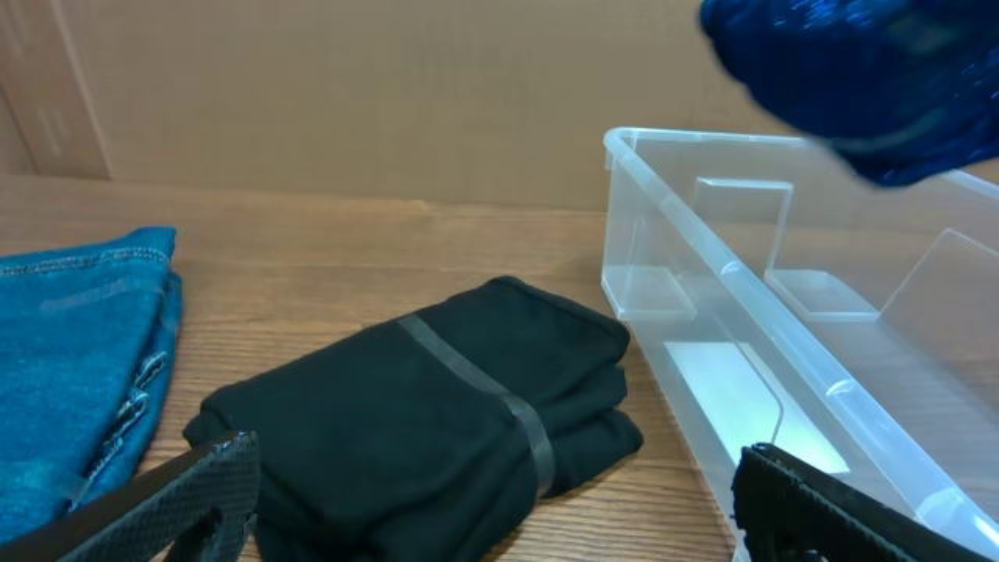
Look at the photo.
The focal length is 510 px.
Please estimate the fingertips' distance from the blue fabric near (88, 295).
Answer: 354 millimetres
